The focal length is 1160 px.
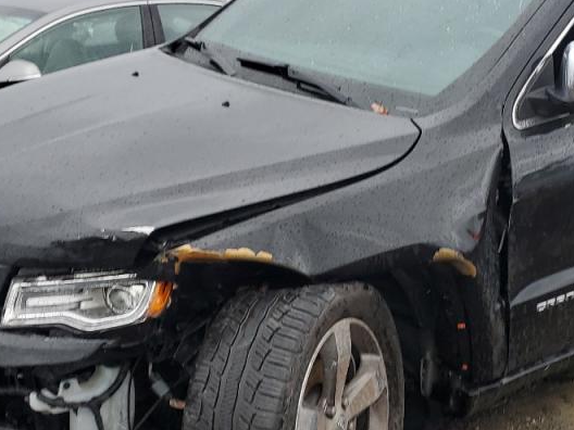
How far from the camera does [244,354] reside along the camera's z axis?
2.83 metres

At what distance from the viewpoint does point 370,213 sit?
3.03m

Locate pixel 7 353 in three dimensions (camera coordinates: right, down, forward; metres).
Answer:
(-0.65, 0.33, 2.79)

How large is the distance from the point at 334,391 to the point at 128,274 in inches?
24.8

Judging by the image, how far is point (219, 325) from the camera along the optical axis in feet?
9.57

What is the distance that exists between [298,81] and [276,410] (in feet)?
3.92

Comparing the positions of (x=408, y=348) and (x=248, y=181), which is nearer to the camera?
(x=248, y=181)

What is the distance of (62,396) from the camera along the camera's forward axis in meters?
2.90

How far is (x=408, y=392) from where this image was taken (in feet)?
11.7

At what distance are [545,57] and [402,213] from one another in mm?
711

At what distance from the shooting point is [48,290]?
9.23ft

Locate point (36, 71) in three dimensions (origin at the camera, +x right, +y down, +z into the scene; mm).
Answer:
(-1156, -668, 5544)

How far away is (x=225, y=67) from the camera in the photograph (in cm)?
385

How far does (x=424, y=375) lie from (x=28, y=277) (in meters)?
1.22

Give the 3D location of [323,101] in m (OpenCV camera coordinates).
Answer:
(0.11, -0.33, 3.41)

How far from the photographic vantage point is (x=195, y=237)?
282cm

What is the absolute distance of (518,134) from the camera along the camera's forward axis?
330cm

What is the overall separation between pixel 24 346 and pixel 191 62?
153cm

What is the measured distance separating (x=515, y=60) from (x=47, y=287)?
148cm

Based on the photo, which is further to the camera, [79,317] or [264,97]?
[264,97]

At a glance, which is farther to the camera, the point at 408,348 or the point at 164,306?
the point at 408,348
